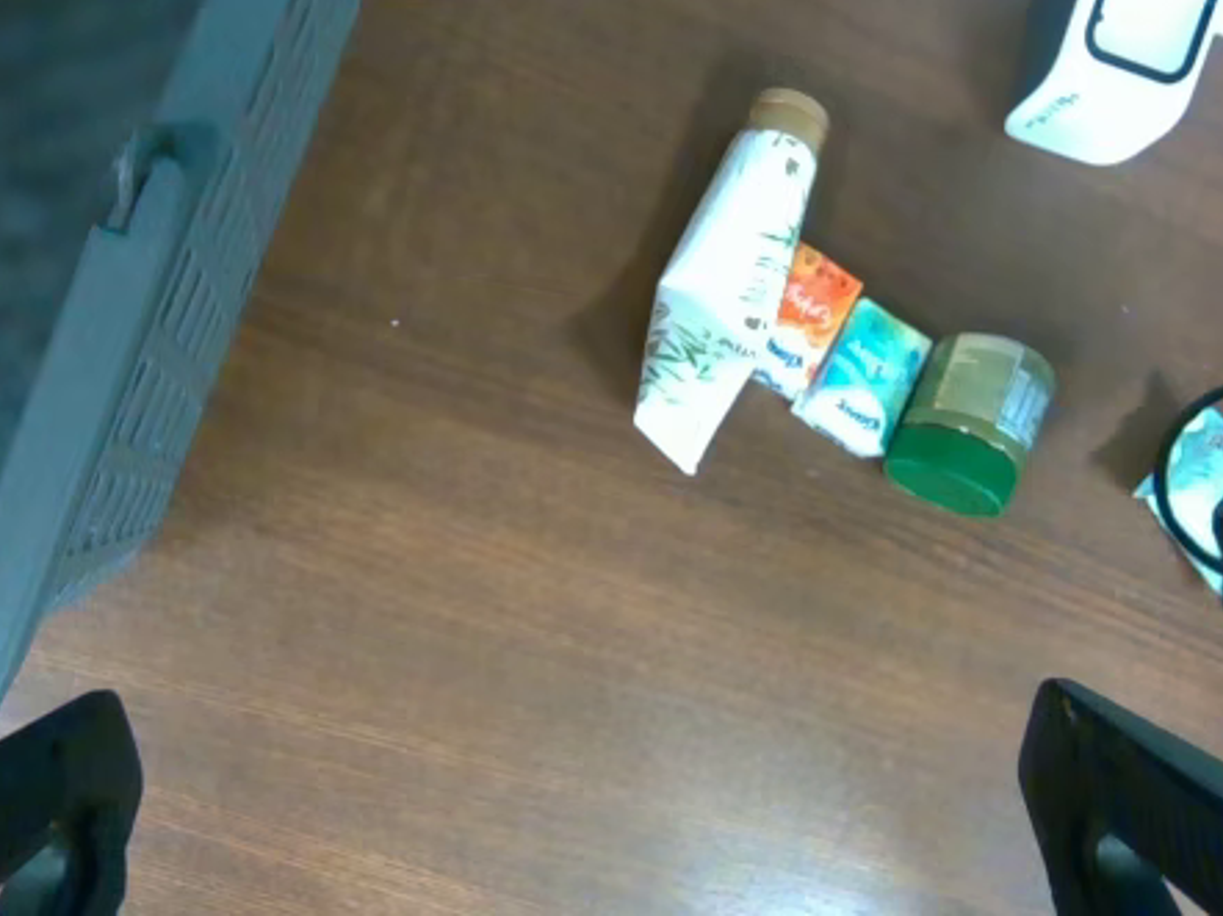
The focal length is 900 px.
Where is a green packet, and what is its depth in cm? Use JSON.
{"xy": [1207, 458], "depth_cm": 54.6}
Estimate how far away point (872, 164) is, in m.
0.544
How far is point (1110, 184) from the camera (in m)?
0.580
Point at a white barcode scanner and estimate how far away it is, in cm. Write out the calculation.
Pixel: (1122, 29)
Endpoints: (1031, 16), (1206, 58)
Size in the image = sqrt((1206 - 1031)**2 + (58 - 16)**2) = 180 px
Physical size ~ 10.2 cm
Depth = focal length * physical size / size in the image = 900 * 10.2 / 180 = 51.0 cm
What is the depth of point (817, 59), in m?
0.545
